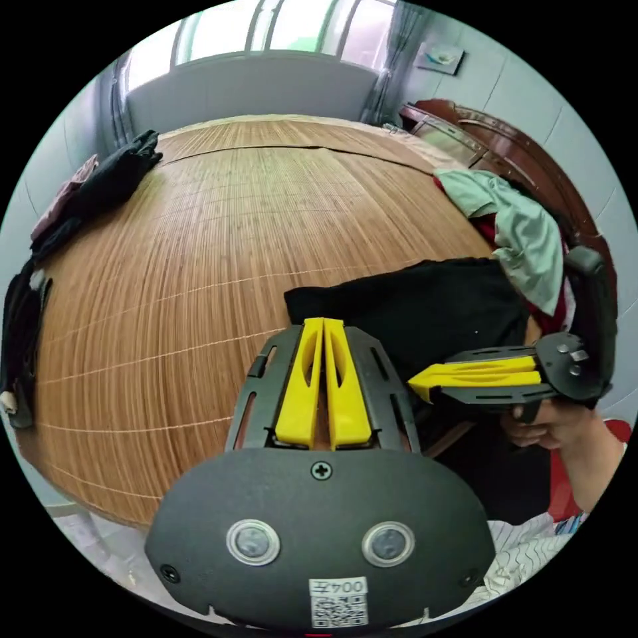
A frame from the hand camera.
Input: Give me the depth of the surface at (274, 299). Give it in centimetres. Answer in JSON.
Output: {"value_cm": 21.0}
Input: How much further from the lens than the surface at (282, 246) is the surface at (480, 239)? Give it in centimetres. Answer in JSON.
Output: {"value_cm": 19.2}
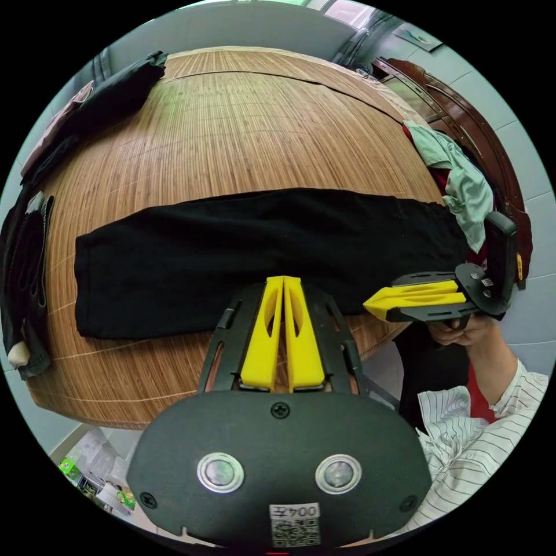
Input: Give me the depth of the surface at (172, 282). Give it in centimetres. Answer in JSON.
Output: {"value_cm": 15.7}
